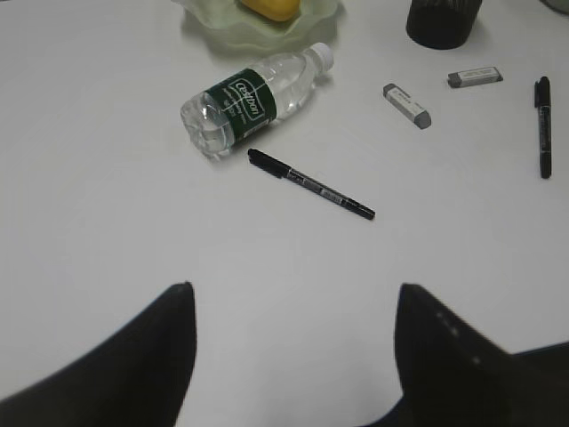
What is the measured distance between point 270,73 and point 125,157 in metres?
0.17

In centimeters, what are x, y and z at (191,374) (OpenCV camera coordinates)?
(-2.4, 4.6, 11.5)

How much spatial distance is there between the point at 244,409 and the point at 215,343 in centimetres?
5.3

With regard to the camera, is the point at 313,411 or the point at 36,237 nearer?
the point at 313,411

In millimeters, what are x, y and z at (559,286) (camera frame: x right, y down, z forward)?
(228, 74, 366)

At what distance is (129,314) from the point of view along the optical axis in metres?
0.35

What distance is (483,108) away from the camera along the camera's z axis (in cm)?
47.9

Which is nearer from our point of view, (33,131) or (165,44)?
(33,131)

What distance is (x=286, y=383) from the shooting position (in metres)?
0.33

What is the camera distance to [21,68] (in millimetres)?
521

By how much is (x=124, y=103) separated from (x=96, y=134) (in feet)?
0.16

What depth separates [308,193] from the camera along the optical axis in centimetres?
41.9

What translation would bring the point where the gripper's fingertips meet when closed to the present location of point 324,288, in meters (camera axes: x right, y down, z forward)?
(0.031, 0.044, 0.245)

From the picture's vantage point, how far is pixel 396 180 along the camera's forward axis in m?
0.43

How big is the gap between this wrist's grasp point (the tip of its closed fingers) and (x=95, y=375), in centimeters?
5.7

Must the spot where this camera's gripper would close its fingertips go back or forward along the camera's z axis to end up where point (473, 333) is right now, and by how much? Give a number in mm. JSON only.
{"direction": "back", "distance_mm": 29}

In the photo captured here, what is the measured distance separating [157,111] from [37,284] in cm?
21.2

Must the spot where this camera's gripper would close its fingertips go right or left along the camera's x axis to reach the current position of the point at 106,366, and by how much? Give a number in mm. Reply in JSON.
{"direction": "left", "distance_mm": 34}

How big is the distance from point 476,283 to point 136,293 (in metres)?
0.28

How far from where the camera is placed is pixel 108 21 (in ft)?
1.87

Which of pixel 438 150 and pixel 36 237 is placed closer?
pixel 36 237

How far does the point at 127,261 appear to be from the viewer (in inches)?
15.00

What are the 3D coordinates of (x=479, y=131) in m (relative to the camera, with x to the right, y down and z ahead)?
(0.204, -0.070, 0.461)

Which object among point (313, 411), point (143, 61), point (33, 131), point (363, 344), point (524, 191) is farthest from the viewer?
point (143, 61)

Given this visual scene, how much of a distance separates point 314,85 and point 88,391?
1.525 ft

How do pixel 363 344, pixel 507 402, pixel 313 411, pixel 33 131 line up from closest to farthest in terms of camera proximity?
pixel 507 402
pixel 313 411
pixel 363 344
pixel 33 131

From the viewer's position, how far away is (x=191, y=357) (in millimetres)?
116
